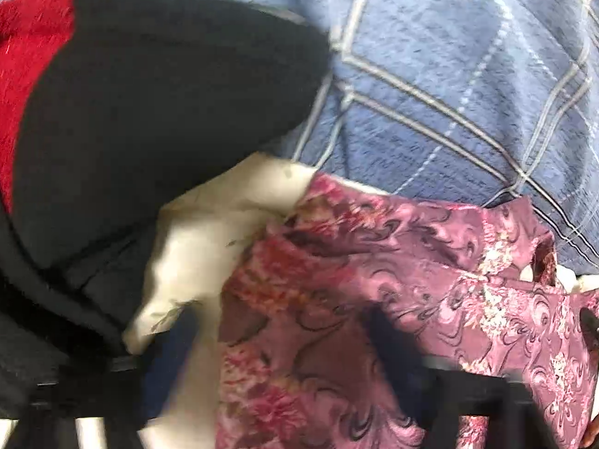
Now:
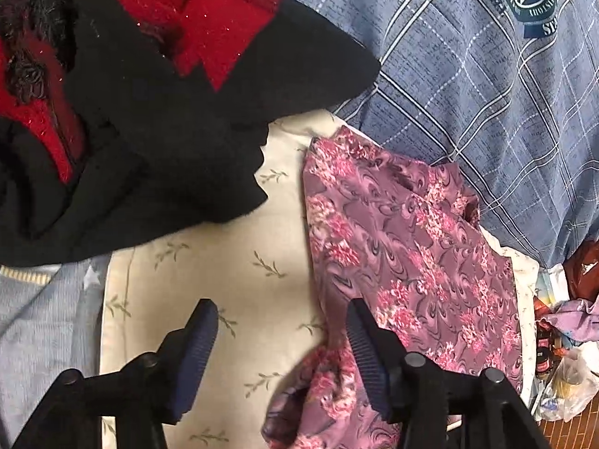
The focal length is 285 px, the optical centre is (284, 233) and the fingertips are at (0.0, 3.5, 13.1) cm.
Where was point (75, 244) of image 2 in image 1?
out of view
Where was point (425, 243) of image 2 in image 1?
[479, 353]
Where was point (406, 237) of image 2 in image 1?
[446, 357]
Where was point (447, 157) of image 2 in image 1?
[509, 191]
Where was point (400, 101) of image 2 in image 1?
[409, 108]
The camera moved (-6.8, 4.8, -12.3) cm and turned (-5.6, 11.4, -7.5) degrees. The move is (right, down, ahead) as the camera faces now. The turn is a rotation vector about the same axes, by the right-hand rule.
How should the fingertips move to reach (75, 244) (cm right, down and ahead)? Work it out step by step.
Match in image 1: out of view, so can't triangulate
Depth by eye ≈ 14.8 cm
Right of the camera ≈ -13.6 cm
Down from the camera ≈ 0.7 cm
From the fingertips = (right, down, depth) − fingertips = (-13.6, 0.7, 14.8) − (0.0, 3.5, 13.1) = (-13.6, -2.8, 1.7) cm
Between the fingers? no
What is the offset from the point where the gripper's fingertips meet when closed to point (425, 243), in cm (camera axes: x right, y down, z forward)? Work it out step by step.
Match in image 1: (479, 353)
Lens distortion: too large to triangulate
Depth by eye ≈ 29.3 cm
Right of the camera ≈ 15.9 cm
Down from the camera ≈ 1.2 cm
From the fingertips = (right, down, depth) − fingertips = (15.9, 1.2, 29.3) − (0.0, 3.5, 13.1) = (15.9, -2.3, 16.2) cm
Between the fingers? no
